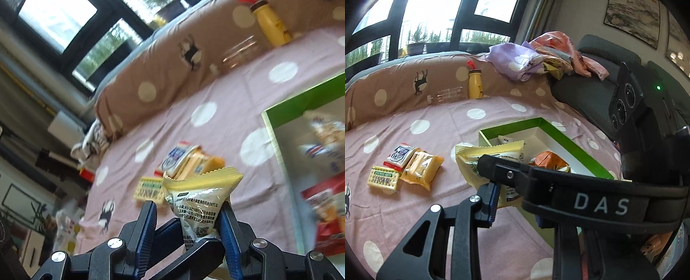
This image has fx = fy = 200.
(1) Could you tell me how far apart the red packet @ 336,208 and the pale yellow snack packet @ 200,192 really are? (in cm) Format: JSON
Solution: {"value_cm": 14.9}
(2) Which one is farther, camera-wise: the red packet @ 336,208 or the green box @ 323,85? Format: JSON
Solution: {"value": "green box"}
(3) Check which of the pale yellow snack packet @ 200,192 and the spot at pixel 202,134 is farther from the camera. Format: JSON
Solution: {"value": "spot at pixel 202,134"}
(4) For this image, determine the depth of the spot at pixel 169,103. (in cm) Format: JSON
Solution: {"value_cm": 66.9}
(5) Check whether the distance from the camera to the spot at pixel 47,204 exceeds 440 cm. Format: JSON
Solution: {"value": false}
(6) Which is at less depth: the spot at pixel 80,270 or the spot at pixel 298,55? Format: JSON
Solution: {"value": "spot at pixel 80,270"}
